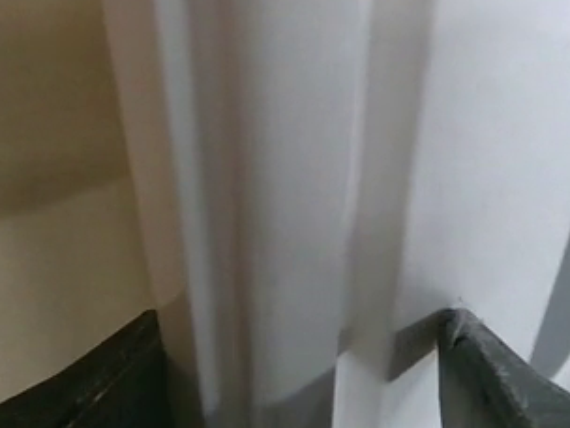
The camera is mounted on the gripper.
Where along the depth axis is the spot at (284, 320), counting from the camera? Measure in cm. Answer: About 11.2 cm.
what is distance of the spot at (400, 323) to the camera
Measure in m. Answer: Its depth is about 0.136 m.
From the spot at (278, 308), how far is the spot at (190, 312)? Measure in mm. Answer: Around 12 mm, point to point.
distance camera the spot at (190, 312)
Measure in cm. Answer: Approximately 10.8 cm.
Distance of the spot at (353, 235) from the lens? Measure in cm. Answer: Looks like 11.9 cm.
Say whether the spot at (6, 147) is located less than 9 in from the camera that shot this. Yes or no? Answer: yes
